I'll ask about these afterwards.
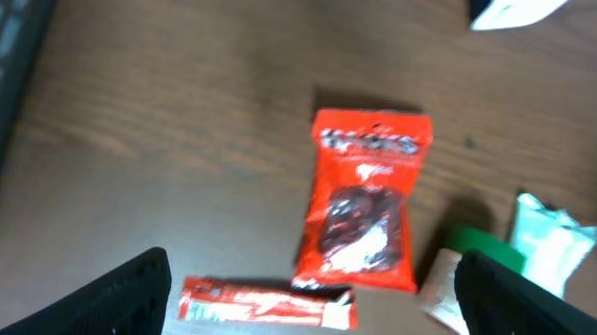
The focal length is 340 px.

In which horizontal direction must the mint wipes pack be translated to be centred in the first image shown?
Left
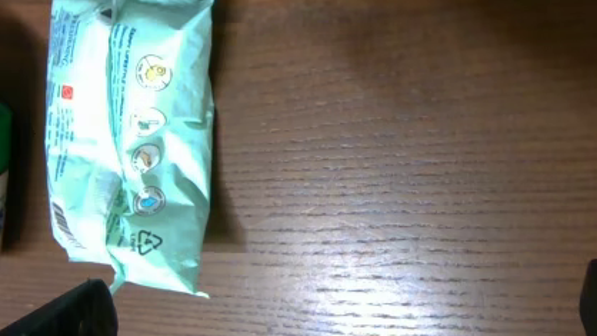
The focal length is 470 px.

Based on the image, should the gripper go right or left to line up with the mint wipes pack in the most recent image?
Left
